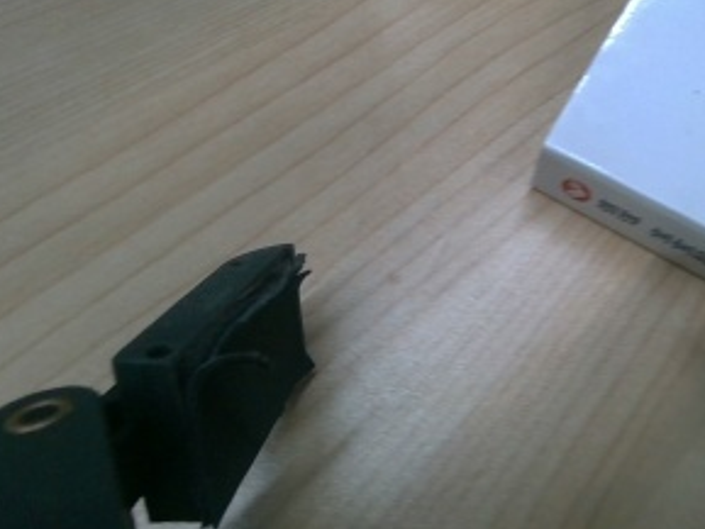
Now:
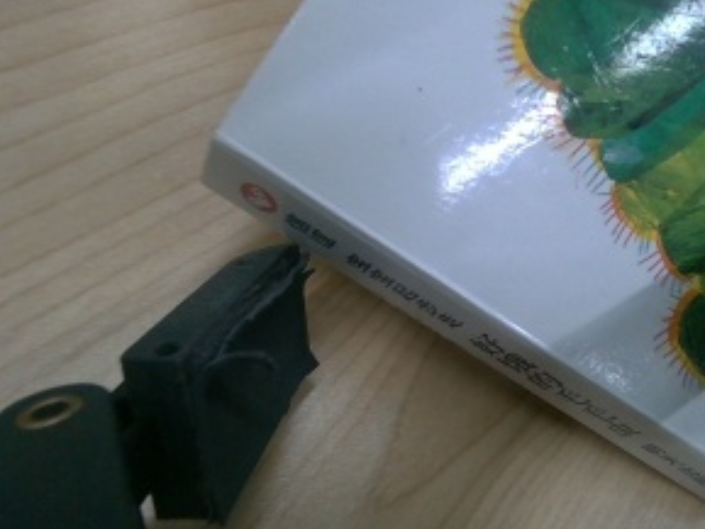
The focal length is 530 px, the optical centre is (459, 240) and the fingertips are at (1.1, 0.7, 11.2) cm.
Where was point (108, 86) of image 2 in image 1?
[414, 58]
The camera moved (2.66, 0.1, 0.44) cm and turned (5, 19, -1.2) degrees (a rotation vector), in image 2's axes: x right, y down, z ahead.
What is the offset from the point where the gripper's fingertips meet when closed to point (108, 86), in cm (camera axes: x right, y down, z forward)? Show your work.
Same point in image 1: (414, 58)
Lens distortion: small
Corrected for the turn = (414, 58) rotated by (-5, -19, 1.2) degrees = (232, 93)
Parallax in x = 232 - 108 = 124 px
Pixels from centre = 232 - 459 = -227 px
Depth = (focal length · move right - pixels from centre · move ahead) / parallax = (530 · 2.66 - (-227) · 0.44) / 124 = (1409.8 - (-99.88)) / 124 = 1509.68 / 124 = 12.2 cm
Right of the camera = (x - centre x) · depth / focal length = (108 - 459) · 12.2 / 530 = -8.1 cm
Down from the camera = (y - centre y) · depth / focal length = (86 - 240) · 12.2 / 530 = -3.5 cm
From the fingertips = (right, down, depth) - fingertips = (-8.1, -3.5, 12.2) - (1.1, 0.7, 11.2) = (-9.2, -4.2, 1.0) cm
Between the fingers? no
